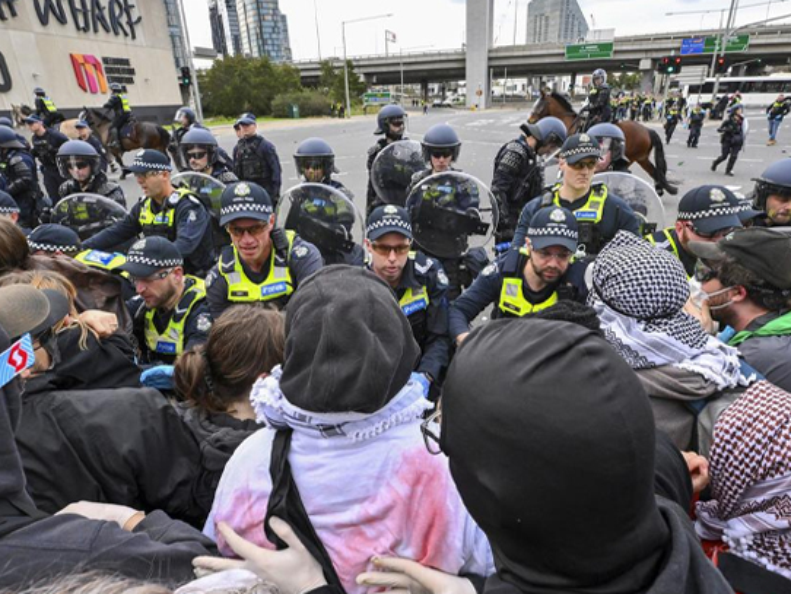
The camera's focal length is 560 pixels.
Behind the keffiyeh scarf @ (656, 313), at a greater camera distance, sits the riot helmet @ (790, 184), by 1.24m.
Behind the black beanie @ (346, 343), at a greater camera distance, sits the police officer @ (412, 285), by 1.25m.
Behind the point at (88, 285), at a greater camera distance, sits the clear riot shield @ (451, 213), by 0.91m.
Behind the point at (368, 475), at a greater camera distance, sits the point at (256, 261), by 1.29m.
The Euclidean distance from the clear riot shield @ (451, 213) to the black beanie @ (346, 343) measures 2.25m.
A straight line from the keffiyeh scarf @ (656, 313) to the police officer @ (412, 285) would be 1.11m long.
